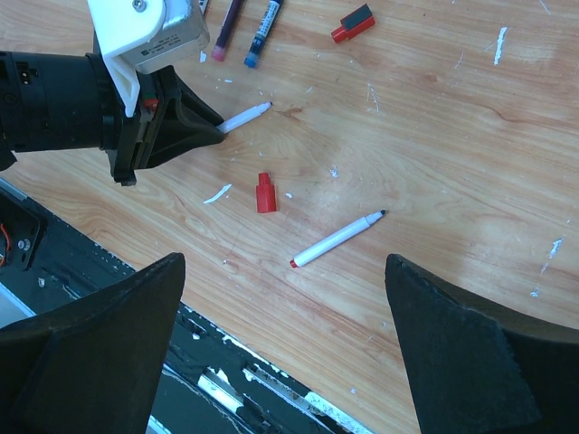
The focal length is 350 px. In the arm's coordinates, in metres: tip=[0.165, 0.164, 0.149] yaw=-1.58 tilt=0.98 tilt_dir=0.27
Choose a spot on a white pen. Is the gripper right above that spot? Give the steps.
White pen: pixel (363, 223)
Spot straight below the gripper: (346, 249)
Gap right in the picture: about 0.015 m
Gap up in the picture: about 0.020 m
Picture right, in the arm's axes = (cos(yaw), sin(yaw)) = (cos(-1.58), sin(-1.58)) = (-0.009, -1.000)
Picture up, in the arm's axes = (-sin(yaw), cos(yaw)) = (1.000, -0.009)
Move = gap right * picture right + gap up * picture up = 0.015 * (-0.009, -1.000) + 0.020 * (1.000, -0.009) = (0.020, -0.015) m
Goal = tip + move = (0.165, 0.164) + (0.020, -0.015) = (0.185, 0.149) m
Length of the move = sqrt(0.020^2 + (-0.015)^2) = 0.025 m
Lined up (within 0.02 m)? 0.025 >= 0.02, so no
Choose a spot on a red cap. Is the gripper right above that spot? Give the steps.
Red cap: pixel (264, 190)
Spot straight below the gripper: (346, 249)
Gap right in the picture: about -0.066 m
Gap up in the picture: about 0.049 m
Picture right, in the arm's axes = (cos(yaw), sin(yaw)) = (cos(-1.58), sin(-1.58)) = (-0.009, -1.000)
Picture up, in the arm's axes = (-sin(yaw), cos(yaw)) = (1.000, -0.009)
Move = gap right * picture right + gap up * picture up = -0.066 * (-0.009, -1.000) + 0.049 * (1.000, -0.009) = (0.050, 0.066) m
Goal = tip + move = (0.165, 0.164) + (0.050, 0.066) = (0.215, 0.230) m
Length of the move = sqrt(0.050^2 + 0.066^2) = 0.083 m
Lined up (within 0.02 m)? 0.083 >= 0.02, so no
